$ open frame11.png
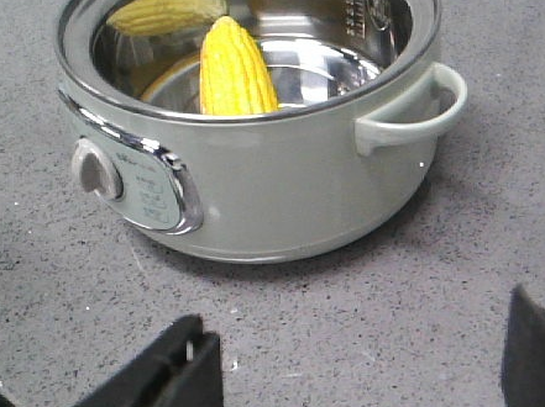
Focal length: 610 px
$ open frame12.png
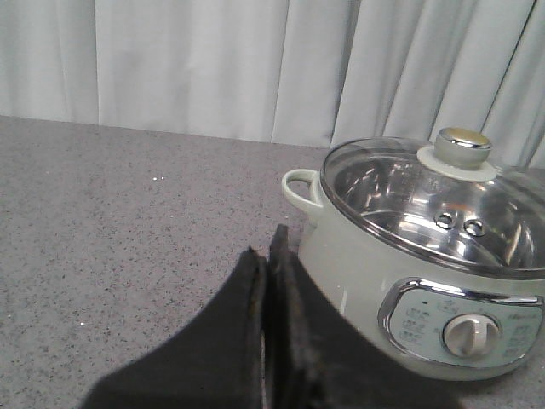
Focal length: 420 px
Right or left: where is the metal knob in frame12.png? Right.
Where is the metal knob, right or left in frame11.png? Left.
